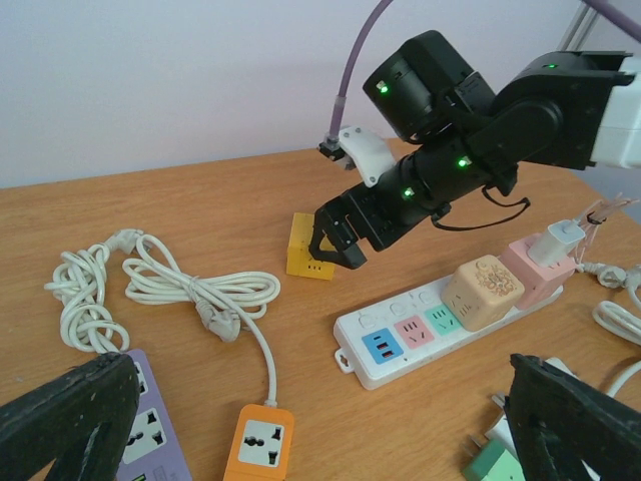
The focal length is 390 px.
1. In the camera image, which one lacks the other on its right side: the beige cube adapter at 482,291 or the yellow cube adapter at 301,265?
The beige cube adapter
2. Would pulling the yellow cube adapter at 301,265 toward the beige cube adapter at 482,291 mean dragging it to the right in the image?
Yes
